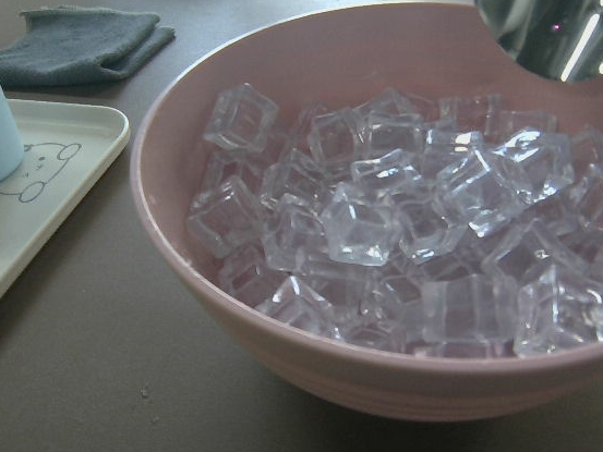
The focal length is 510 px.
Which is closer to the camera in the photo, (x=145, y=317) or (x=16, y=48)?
(x=145, y=317)

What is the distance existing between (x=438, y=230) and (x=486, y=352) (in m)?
0.05

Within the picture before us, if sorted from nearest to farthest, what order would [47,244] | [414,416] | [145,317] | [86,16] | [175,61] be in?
[414,416] → [145,317] → [47,244] → [175,61] → [86,16]

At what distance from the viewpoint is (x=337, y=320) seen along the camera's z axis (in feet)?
0.56

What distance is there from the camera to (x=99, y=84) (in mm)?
418

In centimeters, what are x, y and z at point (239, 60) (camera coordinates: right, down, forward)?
(-2.8, -7.4, 22.9)

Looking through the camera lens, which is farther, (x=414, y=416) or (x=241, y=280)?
(x=241, y=280)

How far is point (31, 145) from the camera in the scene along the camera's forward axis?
1.173 feet

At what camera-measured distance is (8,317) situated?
253 mm

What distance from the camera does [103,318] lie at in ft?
0.81

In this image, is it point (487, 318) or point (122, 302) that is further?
point (122, 302)

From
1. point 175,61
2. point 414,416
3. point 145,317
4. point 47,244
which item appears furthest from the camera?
point 175,61

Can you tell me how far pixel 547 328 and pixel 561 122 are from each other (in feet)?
0.40

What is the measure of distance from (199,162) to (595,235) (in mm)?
158

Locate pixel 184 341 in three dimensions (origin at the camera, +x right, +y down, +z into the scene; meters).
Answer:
(-0.053, 0.053, 0.234)

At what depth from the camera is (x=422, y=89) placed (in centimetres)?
25.7

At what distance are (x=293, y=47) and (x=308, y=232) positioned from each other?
0.332ft

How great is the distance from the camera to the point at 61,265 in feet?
0.90

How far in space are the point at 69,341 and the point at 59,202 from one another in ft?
0.35

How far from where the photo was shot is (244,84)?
227 mm

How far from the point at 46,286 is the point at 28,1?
0.44 meters

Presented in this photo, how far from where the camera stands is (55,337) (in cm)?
24.2

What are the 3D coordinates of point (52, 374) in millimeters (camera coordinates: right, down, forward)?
(-110, 66, 228)
